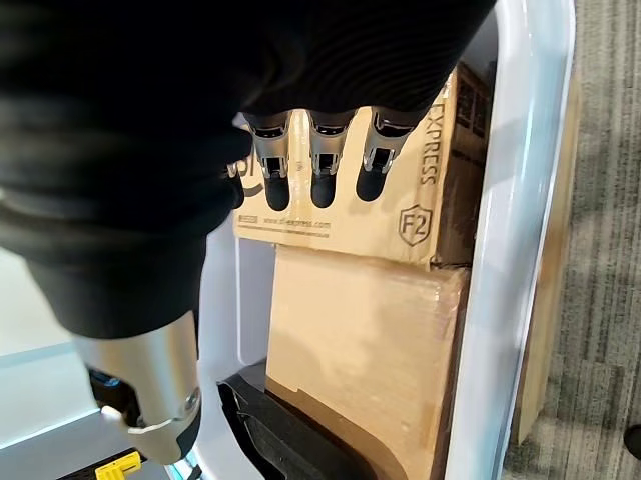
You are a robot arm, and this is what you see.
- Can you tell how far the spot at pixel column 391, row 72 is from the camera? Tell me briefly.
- About 7.3 centimetres from the camera.
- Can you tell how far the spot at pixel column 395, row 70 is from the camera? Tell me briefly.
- About 7.2 centimetres from the camera.
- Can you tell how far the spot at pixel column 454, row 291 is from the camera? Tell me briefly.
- About 25.7 centimetres from the camera.
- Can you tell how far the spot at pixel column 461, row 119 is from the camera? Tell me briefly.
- About 22.2 centimetres from the camera.
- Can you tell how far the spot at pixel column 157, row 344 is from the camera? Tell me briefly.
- About 6.3 centimetres from the camera.
